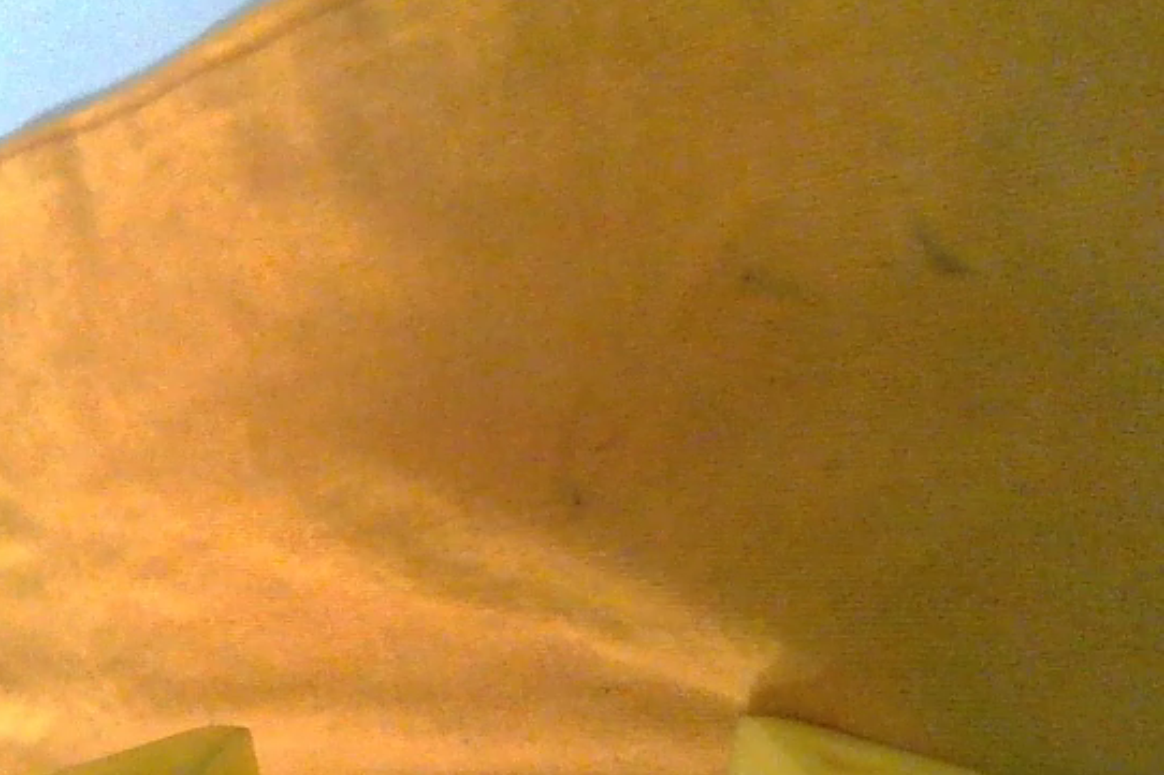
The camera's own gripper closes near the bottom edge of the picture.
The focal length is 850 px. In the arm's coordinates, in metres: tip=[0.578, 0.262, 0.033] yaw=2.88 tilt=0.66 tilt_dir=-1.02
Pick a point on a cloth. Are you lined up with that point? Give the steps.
Cloth: at (559, 353)
Going straight down, the gripper lands at: (545, 730)
Gap right in the image: about 0.004 m
Gap up in the image: about 0.046 m
Image right, in the arm's axes = (cos(yaw), sin(yaw)) = (cos(2.88), sin(2.88)) = (-0.966, 0.259)
Image up, in the arm's axes = (-sin(yaw), cos(yaw)) = (-0.259, -0.966)
Move = gap right * image right + gap up * image up = 0.004 * (-0.966, 0.259) + 0.046 * (-0.259, -0.966) = (-0.016, -0.043) m
New position = tip + move = (0.578, 0.262) + (-0.016, -0.043) = (0.562, 0.219) m
Length of the move = sqrt((-0.016)^2 + (-0.043)^2) = 0.046 m
Lined up (within 0.02 m)? 0.046 >= 0.02, so no
